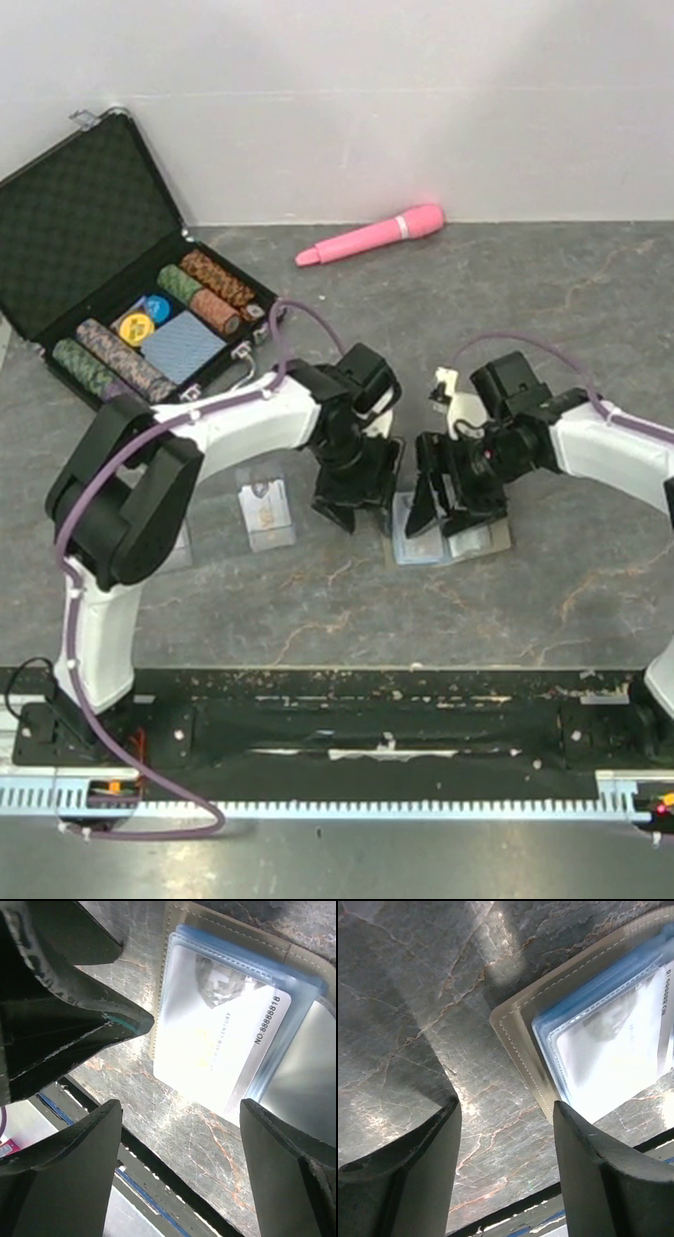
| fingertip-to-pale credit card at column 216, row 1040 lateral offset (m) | 0.02 right |
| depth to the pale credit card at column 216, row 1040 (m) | 0.15 |
